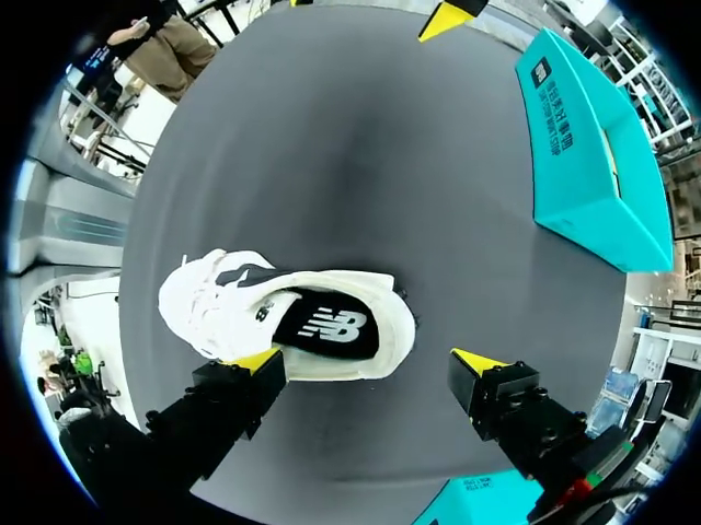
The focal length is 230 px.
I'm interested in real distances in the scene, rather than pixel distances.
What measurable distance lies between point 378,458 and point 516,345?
0.772 ft

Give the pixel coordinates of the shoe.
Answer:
[286,318]

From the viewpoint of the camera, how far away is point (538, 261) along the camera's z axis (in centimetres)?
23.9

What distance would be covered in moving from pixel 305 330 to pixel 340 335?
0.104ft

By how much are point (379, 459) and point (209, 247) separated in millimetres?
358

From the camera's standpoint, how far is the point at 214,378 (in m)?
0.06

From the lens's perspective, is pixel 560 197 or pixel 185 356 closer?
pixel 560 197

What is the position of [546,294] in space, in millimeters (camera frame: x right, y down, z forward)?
(236, 34, 237)

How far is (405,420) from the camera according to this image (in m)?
0.23

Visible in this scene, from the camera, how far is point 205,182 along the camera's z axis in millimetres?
244

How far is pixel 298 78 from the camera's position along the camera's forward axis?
25.1 centimetres

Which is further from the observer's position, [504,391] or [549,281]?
[549,281]

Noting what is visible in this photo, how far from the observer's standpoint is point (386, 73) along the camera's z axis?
0.822 ft

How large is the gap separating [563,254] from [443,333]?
0.21 metres

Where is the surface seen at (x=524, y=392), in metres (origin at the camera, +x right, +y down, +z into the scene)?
(0.055, 0.044, 0.059)

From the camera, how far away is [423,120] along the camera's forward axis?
0.25 m

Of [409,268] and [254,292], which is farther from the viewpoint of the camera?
[409,268]

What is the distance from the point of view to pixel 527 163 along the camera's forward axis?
0.800 feet
